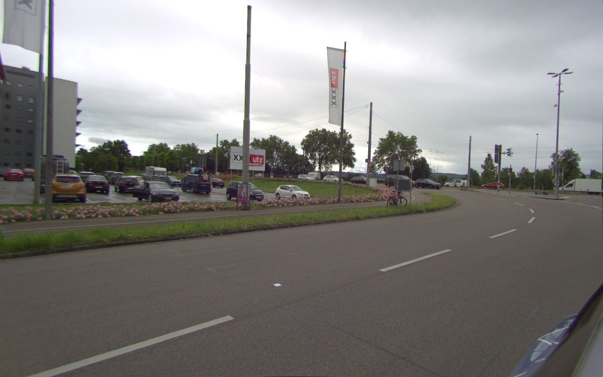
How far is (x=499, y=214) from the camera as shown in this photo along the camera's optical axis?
16584mm

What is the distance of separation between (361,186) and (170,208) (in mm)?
31535

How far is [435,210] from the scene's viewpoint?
1863cm

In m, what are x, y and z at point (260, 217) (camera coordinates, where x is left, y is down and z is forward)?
(1.35, 1.17, 11.50)

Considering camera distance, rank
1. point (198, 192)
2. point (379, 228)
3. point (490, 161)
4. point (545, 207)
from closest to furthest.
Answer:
point (379, 228), point (545, 207), point (198, 192), point (490, 161)

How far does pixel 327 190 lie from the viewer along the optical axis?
42565 mm

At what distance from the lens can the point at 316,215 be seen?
1317 centimetres

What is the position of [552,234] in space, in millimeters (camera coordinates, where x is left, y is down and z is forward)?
(-8060, 1520, 9847)

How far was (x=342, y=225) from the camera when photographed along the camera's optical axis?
11.8 m

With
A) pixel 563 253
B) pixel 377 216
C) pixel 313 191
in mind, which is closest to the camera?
pixel 563 253

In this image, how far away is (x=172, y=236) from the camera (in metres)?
8.66

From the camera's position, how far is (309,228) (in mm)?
10885

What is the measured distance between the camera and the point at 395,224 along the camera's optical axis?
1238cm

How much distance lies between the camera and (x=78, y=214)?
1140 cm

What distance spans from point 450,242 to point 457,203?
16989mm

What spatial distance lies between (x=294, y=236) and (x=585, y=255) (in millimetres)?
6886

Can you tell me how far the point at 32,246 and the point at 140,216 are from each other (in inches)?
223

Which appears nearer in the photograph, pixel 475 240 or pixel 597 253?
pixel 597 253

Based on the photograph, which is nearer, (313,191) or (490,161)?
(313,191)

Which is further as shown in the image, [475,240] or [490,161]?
[490,161]

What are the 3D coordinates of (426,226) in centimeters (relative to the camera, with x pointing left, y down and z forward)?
(-490, 151, 1182)

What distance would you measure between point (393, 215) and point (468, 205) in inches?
368

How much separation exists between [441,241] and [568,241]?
146 inches
